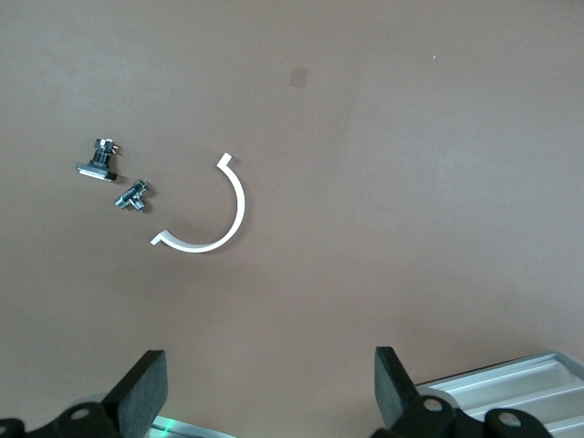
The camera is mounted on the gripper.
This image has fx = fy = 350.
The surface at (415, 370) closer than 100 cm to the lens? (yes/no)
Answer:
yes
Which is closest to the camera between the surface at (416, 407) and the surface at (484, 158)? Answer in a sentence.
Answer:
Of the surface at (484, 158) and the surface at (416, 407), the one nearer the lens is the surface at (416, 407).
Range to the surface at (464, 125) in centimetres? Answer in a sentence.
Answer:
The surface at (464, 125) has a depth from the camera of 56.3 cm.
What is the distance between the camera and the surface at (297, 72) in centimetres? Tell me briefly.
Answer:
The surface at (297, 72) is at a depth of 55.7 cm.
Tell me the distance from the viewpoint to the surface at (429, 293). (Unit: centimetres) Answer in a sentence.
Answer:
The photo places the surface at (429, 293) at a depth of 60.1 cm.
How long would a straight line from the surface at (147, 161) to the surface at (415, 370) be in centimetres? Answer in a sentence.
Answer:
The real-world distance between the surface at (147, 161) and the surface at (415, 370) is approximately 58.2 cm.
